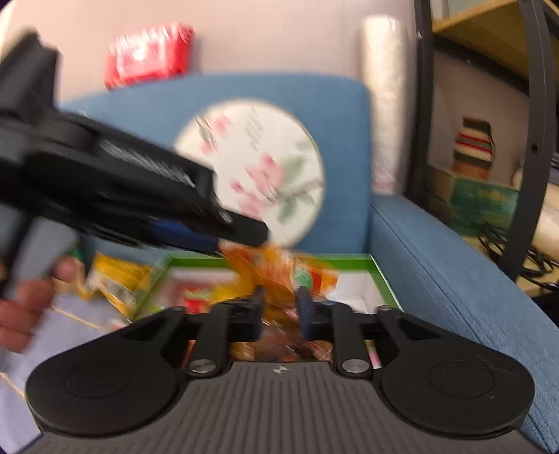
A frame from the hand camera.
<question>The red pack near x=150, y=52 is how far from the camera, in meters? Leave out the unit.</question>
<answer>0.321</answer>
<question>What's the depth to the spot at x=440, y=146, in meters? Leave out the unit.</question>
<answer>0.397</answer>
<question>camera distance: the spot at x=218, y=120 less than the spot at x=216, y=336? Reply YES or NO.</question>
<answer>NO.</answer>
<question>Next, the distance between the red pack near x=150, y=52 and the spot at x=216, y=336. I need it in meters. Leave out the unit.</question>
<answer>0.459</answer>
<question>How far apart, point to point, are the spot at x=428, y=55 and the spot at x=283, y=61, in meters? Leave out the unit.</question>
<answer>0.260</answer>
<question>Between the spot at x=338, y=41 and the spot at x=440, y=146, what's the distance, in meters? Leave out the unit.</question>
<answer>0.264</answer>
